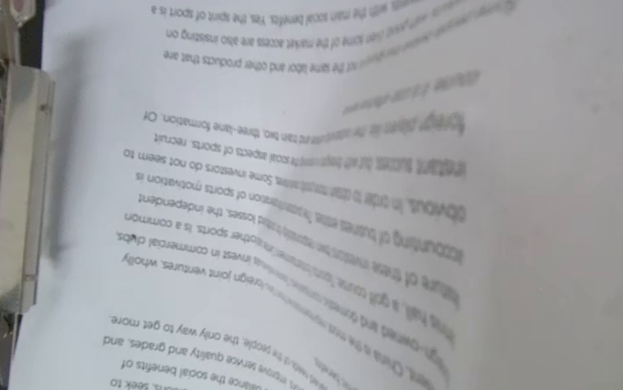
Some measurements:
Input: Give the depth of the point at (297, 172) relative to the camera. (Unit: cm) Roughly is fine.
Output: 14
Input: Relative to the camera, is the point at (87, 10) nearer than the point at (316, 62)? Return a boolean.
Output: false
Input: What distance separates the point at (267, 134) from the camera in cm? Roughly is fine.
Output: 15
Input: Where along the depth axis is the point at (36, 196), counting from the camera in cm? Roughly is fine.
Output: 16
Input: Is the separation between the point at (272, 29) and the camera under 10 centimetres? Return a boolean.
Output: false
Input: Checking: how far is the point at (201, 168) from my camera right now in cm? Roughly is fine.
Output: 16
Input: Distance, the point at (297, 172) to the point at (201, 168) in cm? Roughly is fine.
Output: 3
